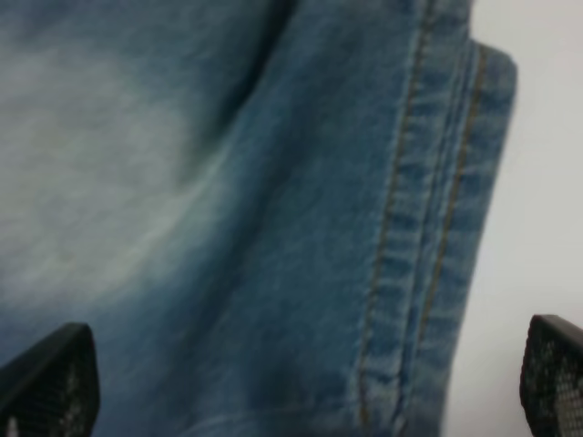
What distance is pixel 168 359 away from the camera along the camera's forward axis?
0.214 m

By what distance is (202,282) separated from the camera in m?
0.213

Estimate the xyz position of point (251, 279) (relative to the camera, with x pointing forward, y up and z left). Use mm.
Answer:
(219, -24, 17)

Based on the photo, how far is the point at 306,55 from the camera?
0.209 m

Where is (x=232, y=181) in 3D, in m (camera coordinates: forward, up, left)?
(0.209, 0.014, 0.023)

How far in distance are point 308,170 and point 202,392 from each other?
0.317 ft

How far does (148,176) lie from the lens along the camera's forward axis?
0.730ft

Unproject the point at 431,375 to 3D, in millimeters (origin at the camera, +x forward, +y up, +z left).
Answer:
(234, -65, -58)

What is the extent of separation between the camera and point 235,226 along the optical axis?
0.212 meters

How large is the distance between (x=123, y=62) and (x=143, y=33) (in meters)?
0.013

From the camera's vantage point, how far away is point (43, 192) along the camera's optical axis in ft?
0.720

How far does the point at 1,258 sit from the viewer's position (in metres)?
0.218

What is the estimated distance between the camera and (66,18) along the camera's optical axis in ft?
0.684

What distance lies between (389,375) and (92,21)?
180 millimetres

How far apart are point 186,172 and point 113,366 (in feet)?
0.257

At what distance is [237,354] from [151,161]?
84 mm

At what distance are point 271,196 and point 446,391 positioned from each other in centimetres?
11.4

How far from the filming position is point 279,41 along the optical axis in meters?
0.210
